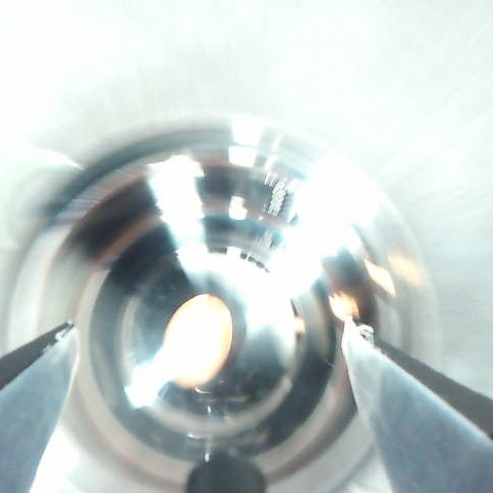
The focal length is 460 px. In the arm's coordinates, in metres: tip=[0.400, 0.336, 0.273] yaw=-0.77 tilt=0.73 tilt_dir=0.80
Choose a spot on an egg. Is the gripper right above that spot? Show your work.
Egg: at (196, 339)
Spot straight below the gripper: (216, 384)
Offset right in the picture ≈ -0.015 m
Offset up in the picture ≈ 0.031 m
Picture right, in the arm's axes = (cos(yaw), sin(yaw)) = (cos(-0.77), sin(-0.77)) = (0.718, -0.696)
Picture up, in the arm's axes = (-sin(yaw), cos(yaw)) = (0.696, 0.718)
Move = offset right × picture right + offset up × picture up = -0.015 × (0.718, -0.696) + 0.031 × (0.696, 0.718) = (0.011, 0.033) m
Goal = tip + move = (0.400, 0.336) + (0.011, 0.033) = (0.411, 0.369) m
Length of the move = √(0.011² + 0.033²) = 0.035 m
Lined up (within 0.02 m)? 0.035 ≥ 0.02, so no
